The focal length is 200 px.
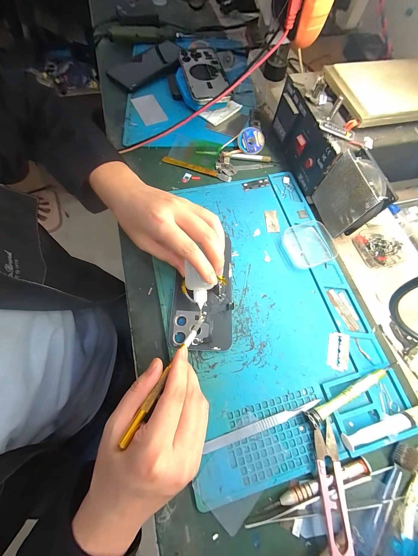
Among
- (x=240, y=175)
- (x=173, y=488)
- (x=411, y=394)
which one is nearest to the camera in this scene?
(x=173, y=488)

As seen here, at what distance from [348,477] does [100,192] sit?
15.80 inches

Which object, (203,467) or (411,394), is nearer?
(203,467)

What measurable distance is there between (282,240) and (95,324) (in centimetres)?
33.6

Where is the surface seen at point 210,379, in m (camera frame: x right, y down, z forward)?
(0.002, 0.115, 0.231)

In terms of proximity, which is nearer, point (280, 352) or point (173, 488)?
point (173, 488)

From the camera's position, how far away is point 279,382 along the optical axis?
0.767 ft

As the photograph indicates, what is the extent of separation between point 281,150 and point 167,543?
51.6 centimetres

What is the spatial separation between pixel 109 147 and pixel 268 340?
1.033 ft

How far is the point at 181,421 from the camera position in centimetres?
16.8

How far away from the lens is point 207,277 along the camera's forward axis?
22.1cm

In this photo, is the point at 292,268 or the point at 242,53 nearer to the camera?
the point at 292,268

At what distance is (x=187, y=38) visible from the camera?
1.544 ft

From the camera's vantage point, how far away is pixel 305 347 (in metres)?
0.25

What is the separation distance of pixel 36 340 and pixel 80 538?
0.608 ft

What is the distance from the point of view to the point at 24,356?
226mm

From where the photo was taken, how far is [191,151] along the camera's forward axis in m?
0.36

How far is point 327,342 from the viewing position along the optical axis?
250 millimetres

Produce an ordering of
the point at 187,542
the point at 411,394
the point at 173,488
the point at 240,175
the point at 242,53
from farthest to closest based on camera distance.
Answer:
the point at 242,53, the point at 240,175, the point at 411,394, the point at 187,542, the point at 173,488

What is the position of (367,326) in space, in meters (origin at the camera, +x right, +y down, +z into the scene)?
(0.200, 0.061, 0.258)

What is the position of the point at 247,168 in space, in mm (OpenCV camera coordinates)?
(66, -189, 353)

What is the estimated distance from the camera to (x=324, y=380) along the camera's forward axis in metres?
0.23

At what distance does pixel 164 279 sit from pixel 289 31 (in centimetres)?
32.2
